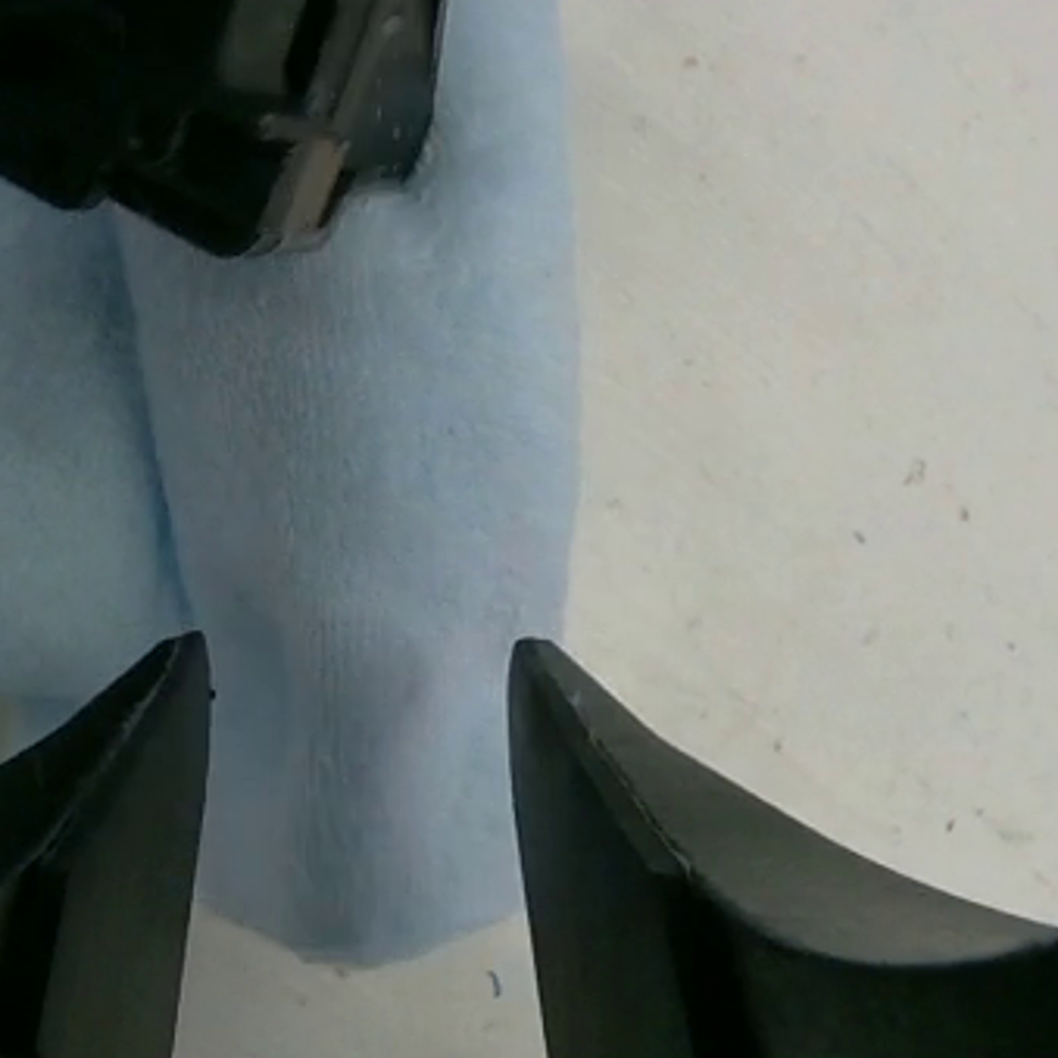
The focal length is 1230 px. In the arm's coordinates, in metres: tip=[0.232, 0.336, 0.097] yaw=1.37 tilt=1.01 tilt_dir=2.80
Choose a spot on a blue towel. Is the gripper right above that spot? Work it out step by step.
Blue towel: at (104, 441)
Where the gripper would land: (305, 669)
Offset right in the image ≈ -0.030 m
Offset up in the image ≈ 0.039 m
Image right, in the arm's axes = (cos(yaw), sin(yaw)) = (cos(1.37), sin(1.37)) = (0.199, 0.980)
Image up, in the arm's axes = (-sin(yaw), cos(yaw)) = (-0.980, 0.199)
Move = offset right × image right + offset up × image up = -0.030 × (0.199, 0.980) + 0.039 × (-0.980, 0.199) = (-0.044, -0.022) m
New position = tip + move = (0.232, 0.336) + (-0.044, -0.022) = (0.188, 0.314) m
Length of the move = √((-0.044)² + (-0.022)²) = 0.049 m
Lined up (within 0.02 m)? 0.049 ≥ 0.02, so no
